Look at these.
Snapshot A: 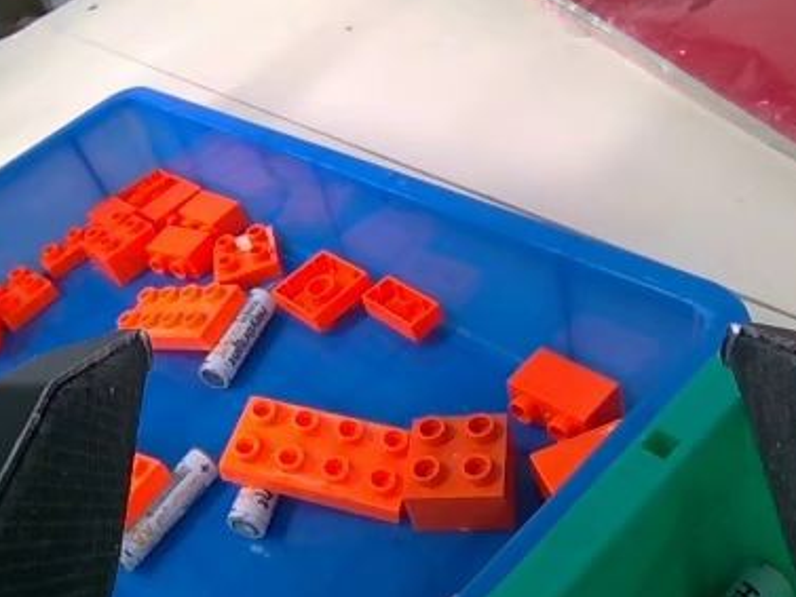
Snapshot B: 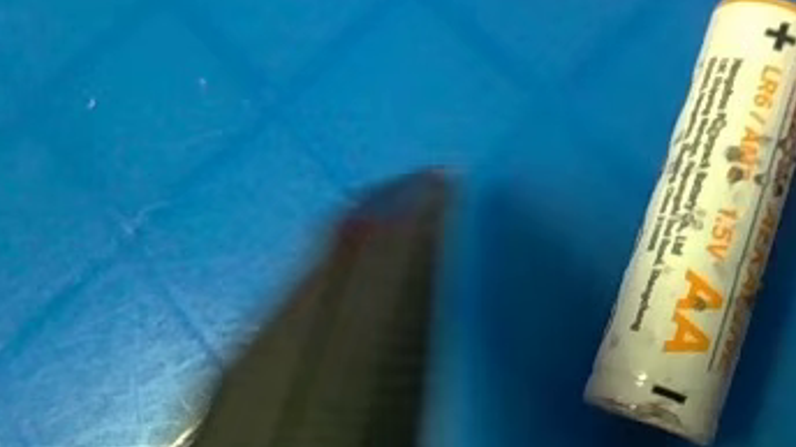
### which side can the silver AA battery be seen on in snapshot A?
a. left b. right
a

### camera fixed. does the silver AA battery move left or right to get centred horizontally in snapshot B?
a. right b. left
b

